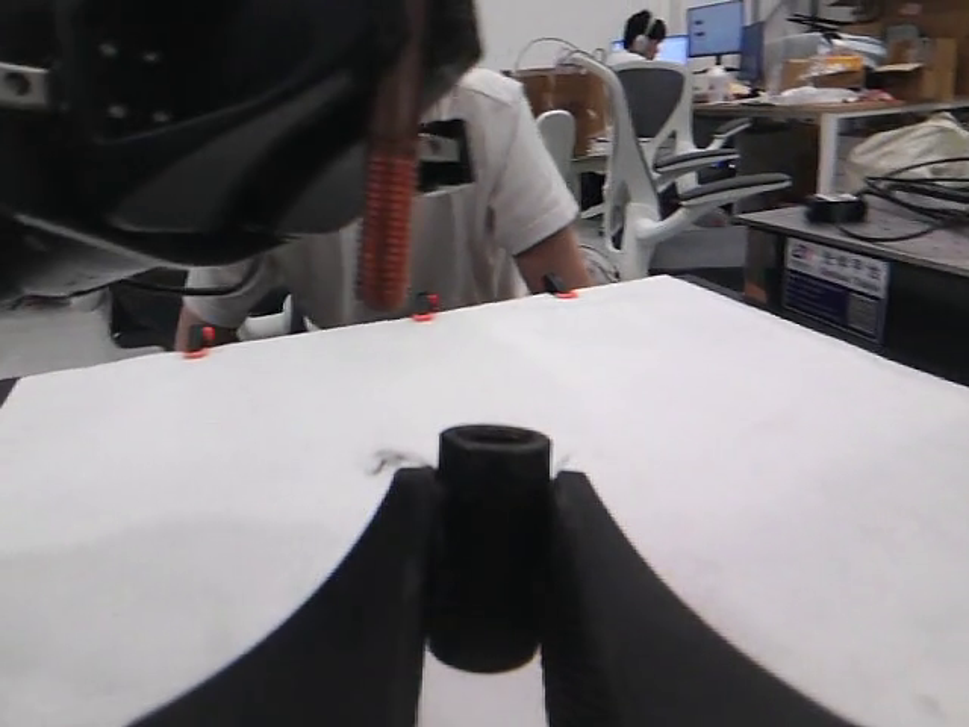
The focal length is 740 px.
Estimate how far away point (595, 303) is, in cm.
70.6
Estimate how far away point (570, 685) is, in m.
0.08
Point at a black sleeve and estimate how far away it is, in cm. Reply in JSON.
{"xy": [489, 546], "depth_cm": 10.3}
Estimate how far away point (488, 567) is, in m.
0.10
